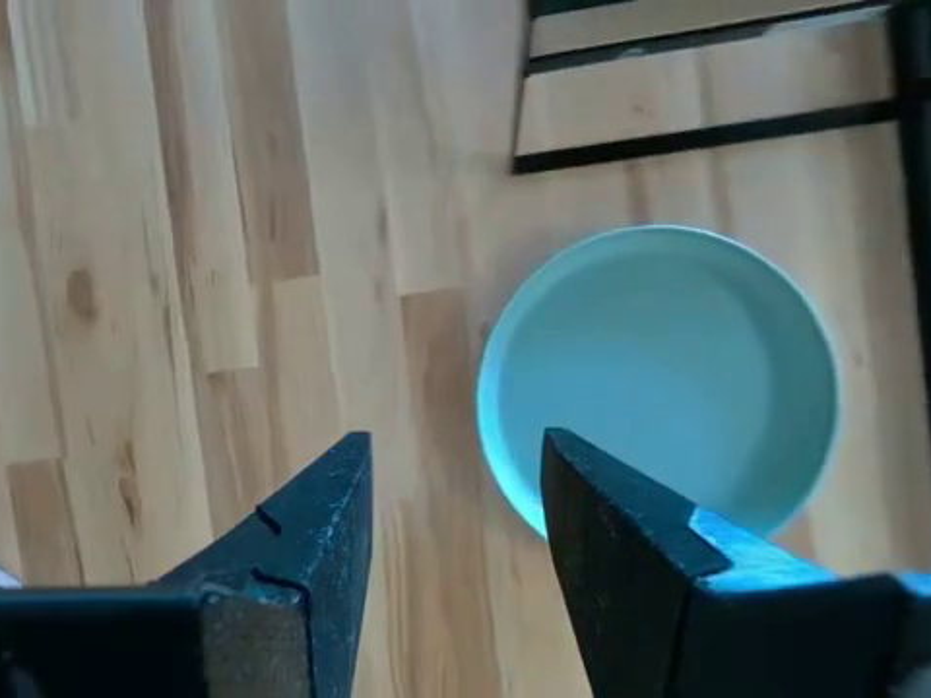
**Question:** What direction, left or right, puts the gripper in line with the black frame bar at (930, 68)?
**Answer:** Right, that's it.

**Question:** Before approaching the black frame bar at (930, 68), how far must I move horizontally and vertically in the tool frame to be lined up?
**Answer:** In gripper coordinates, pointing the fingers straight at the black frame bar at (930, 68) calls for a shift of 25.5 cm to the right and 7.8 cm up.

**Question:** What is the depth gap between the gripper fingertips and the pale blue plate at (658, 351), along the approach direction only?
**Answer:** 23.4 cm or so.

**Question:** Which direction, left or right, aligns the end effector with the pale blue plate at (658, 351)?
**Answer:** The pale blue plate at (658, 351)? right.

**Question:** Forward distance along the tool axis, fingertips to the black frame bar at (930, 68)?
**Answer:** 25.0 cm or so.

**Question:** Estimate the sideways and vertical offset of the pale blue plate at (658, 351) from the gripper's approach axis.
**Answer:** Move the gripper 13.2 cm to the right and 6.9 cm down.

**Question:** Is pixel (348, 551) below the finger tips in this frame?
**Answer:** Yes.

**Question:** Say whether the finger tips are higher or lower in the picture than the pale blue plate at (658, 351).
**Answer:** In the picture, the finger tips appear lower than the pale blue plate at (658, 351).

